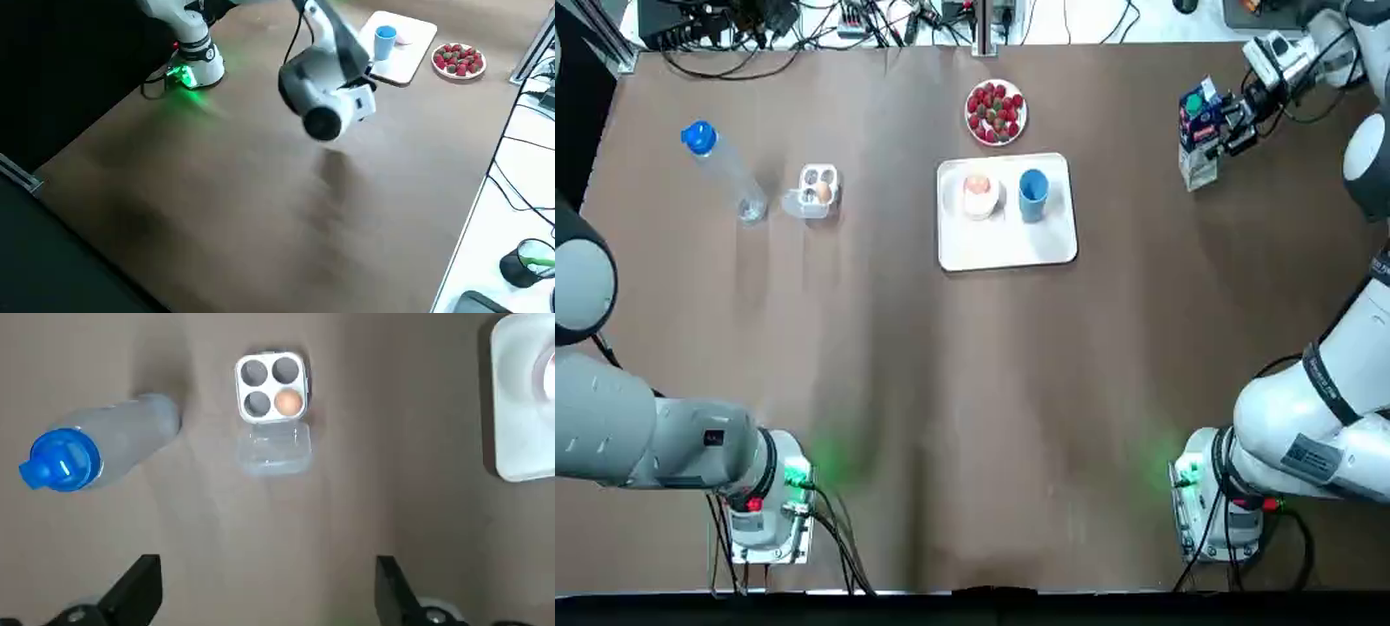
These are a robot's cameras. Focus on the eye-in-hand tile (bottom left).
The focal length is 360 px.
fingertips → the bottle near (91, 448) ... 0.284 m
